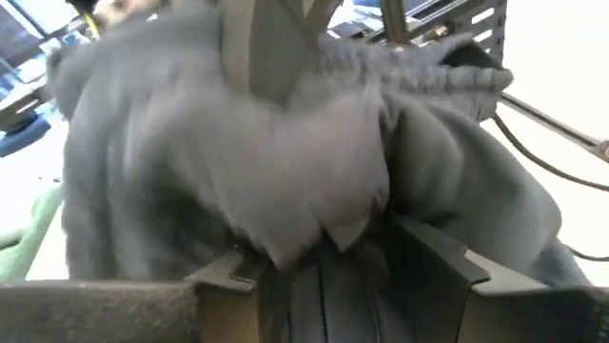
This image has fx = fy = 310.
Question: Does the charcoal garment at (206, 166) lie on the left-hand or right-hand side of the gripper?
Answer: Left for the charcoal garment at (206, 166).

